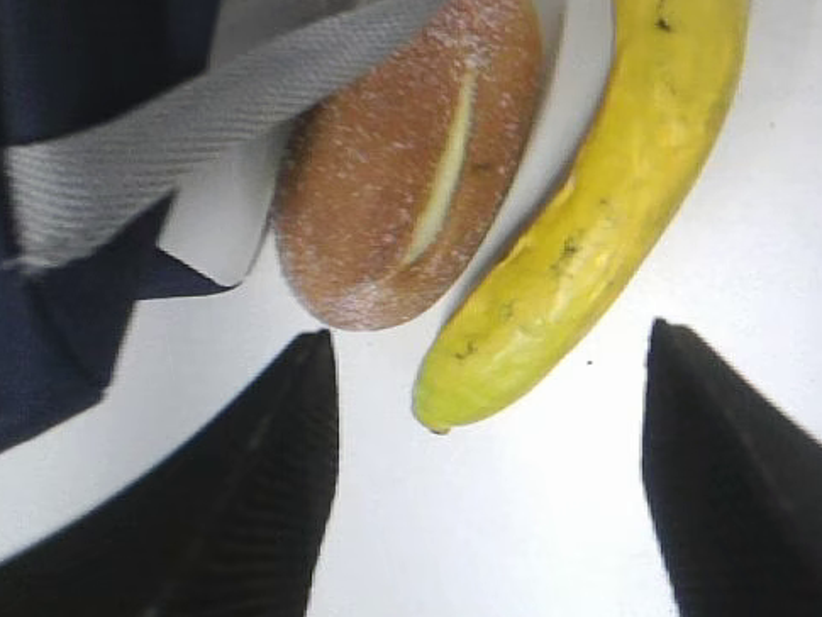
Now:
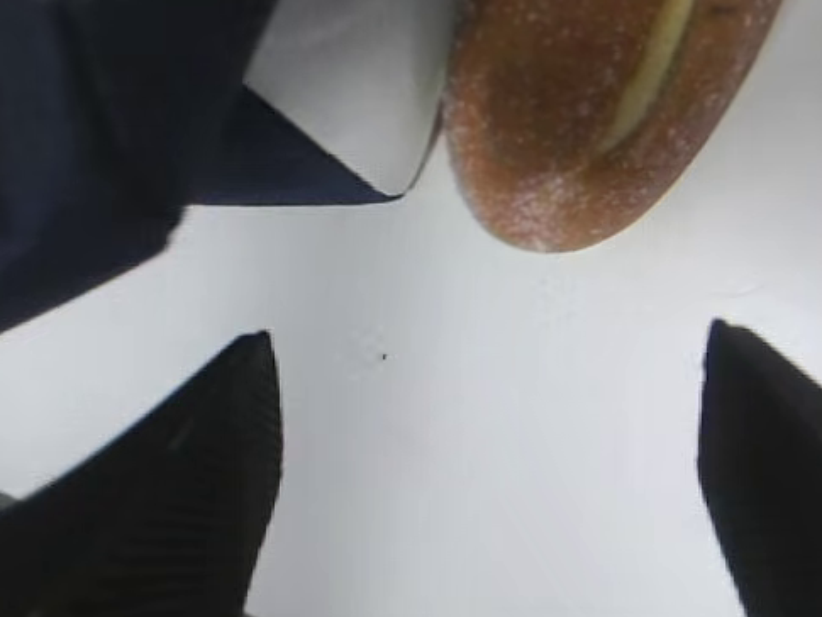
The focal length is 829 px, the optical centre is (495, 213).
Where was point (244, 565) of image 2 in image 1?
on the gripper
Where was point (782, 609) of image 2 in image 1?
on the gripper
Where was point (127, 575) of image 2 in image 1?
on the gripper
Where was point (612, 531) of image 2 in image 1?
[559, 594]
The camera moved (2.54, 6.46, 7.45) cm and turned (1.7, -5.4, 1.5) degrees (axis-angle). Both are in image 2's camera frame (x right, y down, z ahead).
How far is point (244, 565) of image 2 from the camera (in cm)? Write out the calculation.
Same point in image 1: it moves with the camera, so can't triangulate
Depth by eye: about 10.6 cm
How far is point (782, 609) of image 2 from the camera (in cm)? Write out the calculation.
Same point in image 1: it moves with the camera, so can't triangulate
Depth by eye: about 9.3 cm
